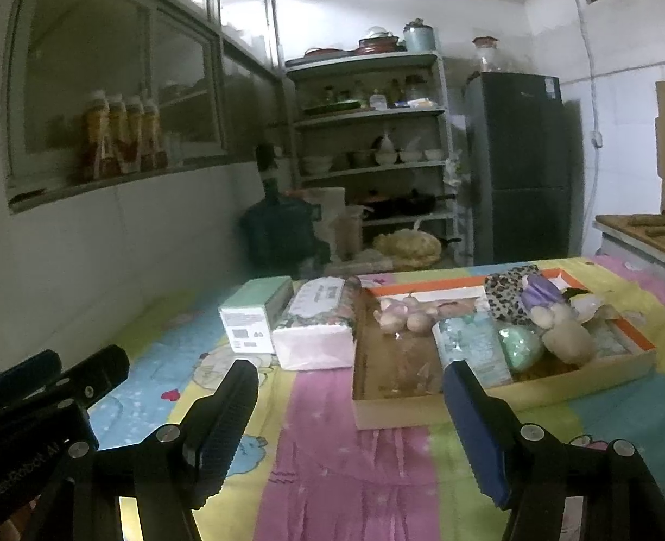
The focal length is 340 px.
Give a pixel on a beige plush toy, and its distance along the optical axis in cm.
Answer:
(567, 335), 23.0 cm

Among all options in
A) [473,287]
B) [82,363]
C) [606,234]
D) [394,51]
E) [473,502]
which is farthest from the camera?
[394,51]

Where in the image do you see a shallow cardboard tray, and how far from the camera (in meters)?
(550, 389), 0.218 meters

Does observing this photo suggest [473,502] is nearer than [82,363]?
No

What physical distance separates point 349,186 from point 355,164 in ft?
0.61

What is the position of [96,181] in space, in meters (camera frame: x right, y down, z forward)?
(-0.447, -0.167, 0.500)

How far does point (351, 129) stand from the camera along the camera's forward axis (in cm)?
217.5

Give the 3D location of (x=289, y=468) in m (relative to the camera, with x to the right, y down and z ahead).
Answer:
(-0.036, 0.151, 0.224)

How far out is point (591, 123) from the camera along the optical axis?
1466mm

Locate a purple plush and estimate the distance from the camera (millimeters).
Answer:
(543, 291), 259 millimeters

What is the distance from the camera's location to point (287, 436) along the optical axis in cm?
25.8

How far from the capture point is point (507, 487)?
58 millimetres

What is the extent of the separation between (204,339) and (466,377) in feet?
1.40

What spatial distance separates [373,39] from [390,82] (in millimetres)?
392

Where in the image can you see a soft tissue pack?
(315, 332)

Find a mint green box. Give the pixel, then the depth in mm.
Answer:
(252, 321), 379 mm

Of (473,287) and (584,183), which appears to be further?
(584,183)

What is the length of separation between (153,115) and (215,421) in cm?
82.2

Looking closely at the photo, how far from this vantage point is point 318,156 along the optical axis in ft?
7.42

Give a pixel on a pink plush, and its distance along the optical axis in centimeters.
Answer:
[404, 316], 31.1 centimeters

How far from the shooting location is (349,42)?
6.690ft

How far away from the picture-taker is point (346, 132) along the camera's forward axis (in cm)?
218.6

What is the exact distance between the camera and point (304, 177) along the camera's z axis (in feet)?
6.77
